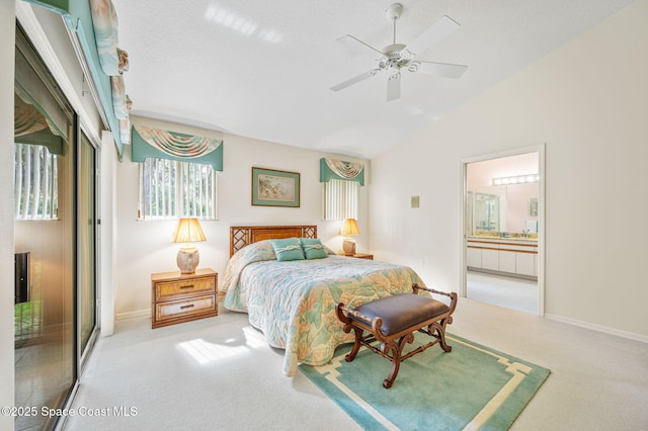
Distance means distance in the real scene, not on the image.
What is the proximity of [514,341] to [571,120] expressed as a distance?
2.69 meters

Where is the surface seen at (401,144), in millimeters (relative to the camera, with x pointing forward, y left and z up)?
(5246, -1491, 1375)

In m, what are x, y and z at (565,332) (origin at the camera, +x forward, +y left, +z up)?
(3.02, -2.68, -1.30)

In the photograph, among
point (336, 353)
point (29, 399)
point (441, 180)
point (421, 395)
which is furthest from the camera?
point (441, 180)

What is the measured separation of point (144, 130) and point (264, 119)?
4.93 feet

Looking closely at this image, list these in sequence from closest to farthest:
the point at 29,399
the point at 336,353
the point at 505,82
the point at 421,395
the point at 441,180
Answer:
the point at 29,399
the point at 421,395
the point at 336,353
the point at 505,82
the point at 441,180

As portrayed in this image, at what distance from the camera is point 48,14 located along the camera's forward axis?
4.34ft

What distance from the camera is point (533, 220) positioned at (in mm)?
6035

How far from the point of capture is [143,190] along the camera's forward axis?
345 centimetres

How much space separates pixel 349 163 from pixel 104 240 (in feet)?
13.3

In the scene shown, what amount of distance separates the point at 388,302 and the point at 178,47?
2976 millimetres

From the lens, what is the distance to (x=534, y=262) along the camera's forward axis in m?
5.23

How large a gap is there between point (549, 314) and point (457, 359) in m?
1.98

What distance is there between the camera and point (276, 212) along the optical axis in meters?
4.60

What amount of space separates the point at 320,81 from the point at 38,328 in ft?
10.6

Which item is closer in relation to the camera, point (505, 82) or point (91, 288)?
point (91, 288)

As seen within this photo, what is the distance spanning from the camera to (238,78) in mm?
2996

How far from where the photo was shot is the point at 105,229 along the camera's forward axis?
281 centimetres

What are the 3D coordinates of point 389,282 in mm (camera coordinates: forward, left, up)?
(2936, -704, -725)

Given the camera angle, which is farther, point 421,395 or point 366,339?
point 366,339

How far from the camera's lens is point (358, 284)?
8.85 feet

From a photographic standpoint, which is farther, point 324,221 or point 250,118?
point 324,221

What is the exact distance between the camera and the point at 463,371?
220 cm
